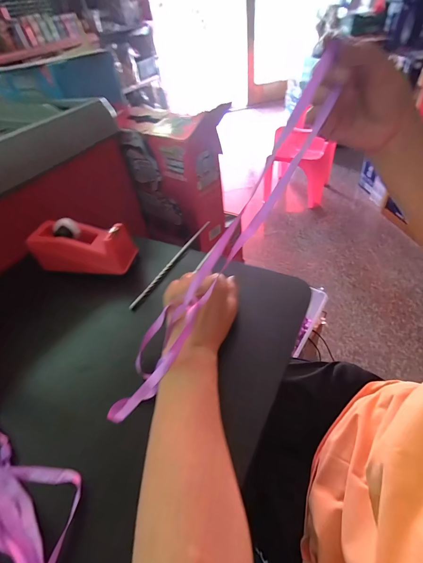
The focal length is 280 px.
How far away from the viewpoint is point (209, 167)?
1.988 ft

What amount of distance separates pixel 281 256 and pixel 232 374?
49.51 inches

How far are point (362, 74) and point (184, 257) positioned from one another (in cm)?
31.0

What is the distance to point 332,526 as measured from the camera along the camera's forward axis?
0.302 m

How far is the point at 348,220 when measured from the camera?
1.840 meters

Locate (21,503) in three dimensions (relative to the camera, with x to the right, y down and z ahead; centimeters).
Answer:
(-16.7, 19.5, 24.2)

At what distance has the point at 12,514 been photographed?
0.772 feet

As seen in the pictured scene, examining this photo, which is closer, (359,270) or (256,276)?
(256,276)

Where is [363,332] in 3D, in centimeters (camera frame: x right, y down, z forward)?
(66.1, 22.2, 119.4)

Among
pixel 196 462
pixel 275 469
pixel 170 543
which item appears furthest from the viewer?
pixel 275 469

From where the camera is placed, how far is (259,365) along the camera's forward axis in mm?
403

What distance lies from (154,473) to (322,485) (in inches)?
9.93

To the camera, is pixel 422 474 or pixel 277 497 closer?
pixel 422 474

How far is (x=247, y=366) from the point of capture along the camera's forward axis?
406 mm

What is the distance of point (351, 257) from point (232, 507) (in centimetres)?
161.0

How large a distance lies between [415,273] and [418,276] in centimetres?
2.4

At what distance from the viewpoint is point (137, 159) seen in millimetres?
648

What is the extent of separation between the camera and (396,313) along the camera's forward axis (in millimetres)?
1258

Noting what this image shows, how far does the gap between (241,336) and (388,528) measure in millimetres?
243

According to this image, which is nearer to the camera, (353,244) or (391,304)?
(391,304)

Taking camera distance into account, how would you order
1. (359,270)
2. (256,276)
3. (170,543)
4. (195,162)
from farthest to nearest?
(359,270) > (195,162) > (256,276) > (170,543)

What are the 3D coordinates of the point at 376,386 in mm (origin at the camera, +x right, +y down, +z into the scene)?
(265, 170, 443)

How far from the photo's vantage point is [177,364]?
0.266m
